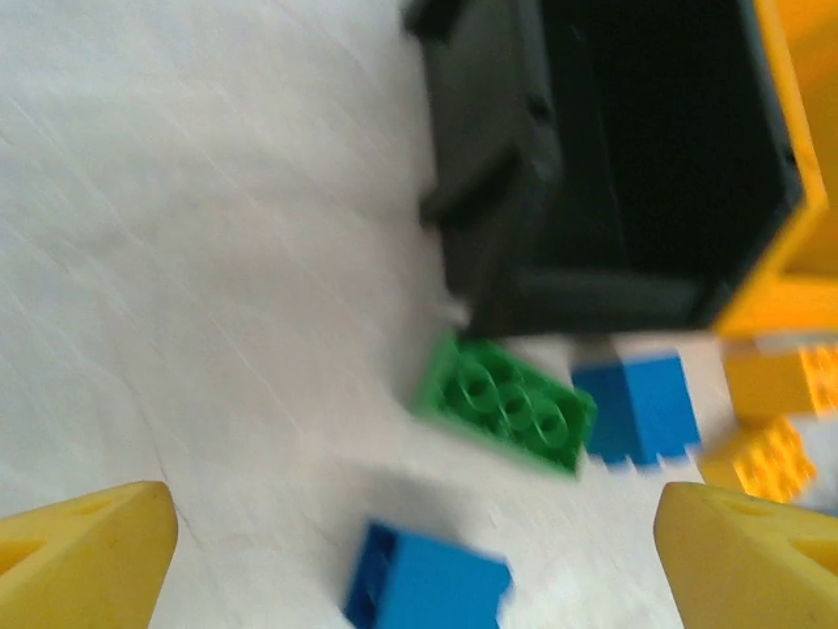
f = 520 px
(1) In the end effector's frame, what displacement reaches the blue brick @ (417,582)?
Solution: Estimate: 0.1 cm to the right, 6.2 cm down and 3.1 cm forward.
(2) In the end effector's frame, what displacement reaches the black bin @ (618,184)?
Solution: Estimate: 10.2 cm to the right, 2.0 cm up and 18.8 cm forward.
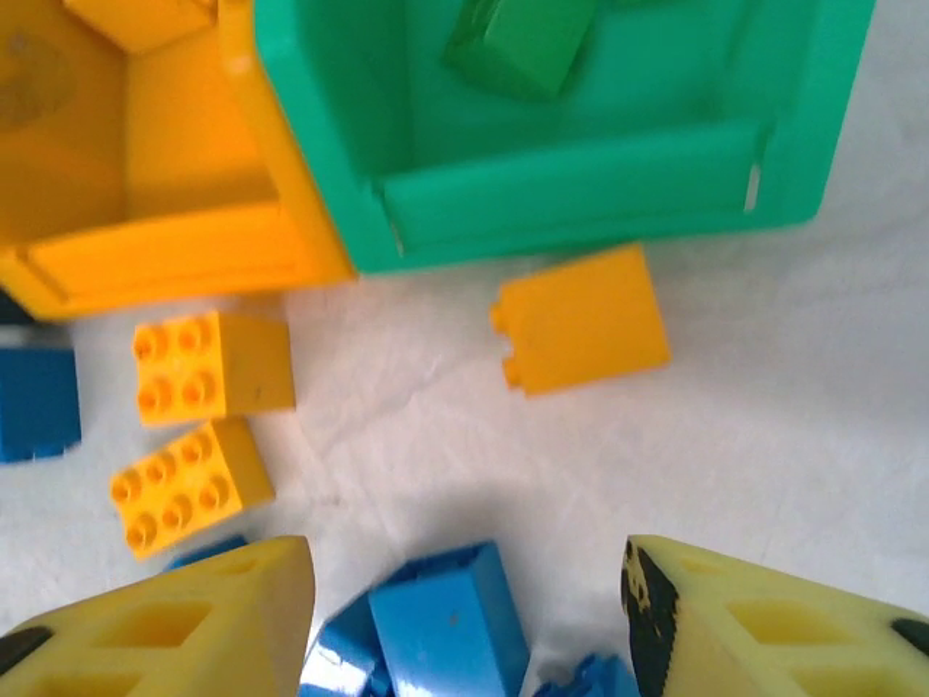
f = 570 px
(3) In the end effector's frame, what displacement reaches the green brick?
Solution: Estimate: 1.3 cm to the right, 7.9 cm up and 11.5 cm forward.
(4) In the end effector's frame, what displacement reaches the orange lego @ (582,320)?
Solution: Estimate: 3.1 cm to the right, 1.4 cm up and 6.9 cm forward.
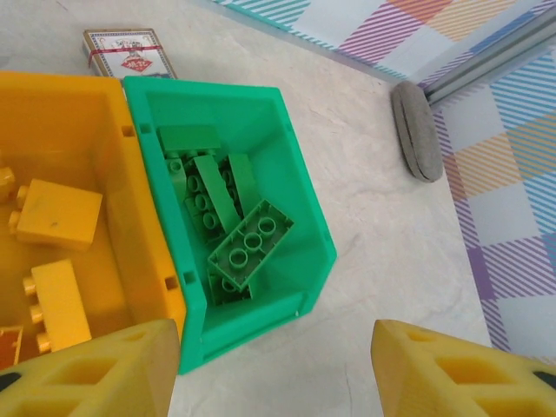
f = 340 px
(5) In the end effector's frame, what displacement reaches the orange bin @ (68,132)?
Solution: Estimate: 12.9 cm to the left, 2.3 cm up and 14.5 cm forward.
